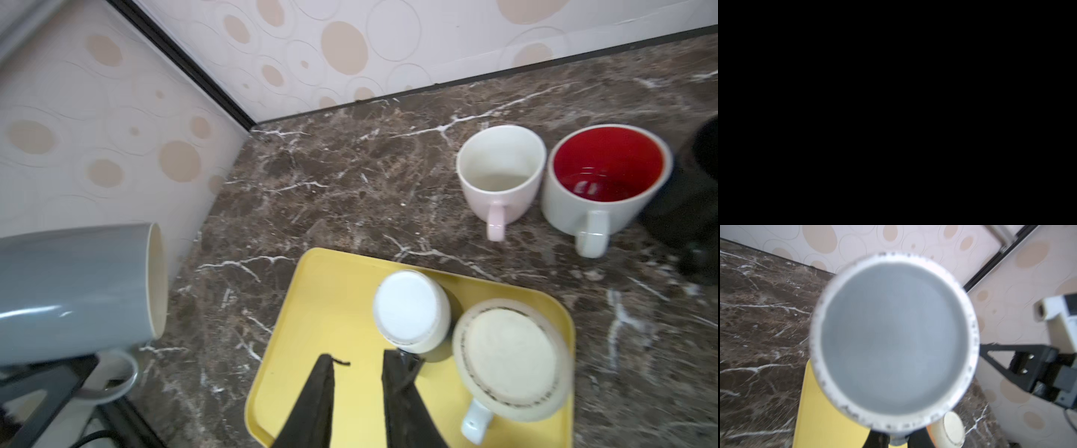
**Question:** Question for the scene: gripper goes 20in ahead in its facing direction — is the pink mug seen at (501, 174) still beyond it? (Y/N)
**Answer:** N

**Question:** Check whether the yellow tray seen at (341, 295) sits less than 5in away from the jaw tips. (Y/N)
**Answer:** N

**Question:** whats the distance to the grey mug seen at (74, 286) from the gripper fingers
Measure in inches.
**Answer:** 7.1in

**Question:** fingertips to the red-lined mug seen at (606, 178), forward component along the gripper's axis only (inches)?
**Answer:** 8.3in

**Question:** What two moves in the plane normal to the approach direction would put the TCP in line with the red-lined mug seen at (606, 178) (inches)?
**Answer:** Right by 11.3in; up by 0.0in

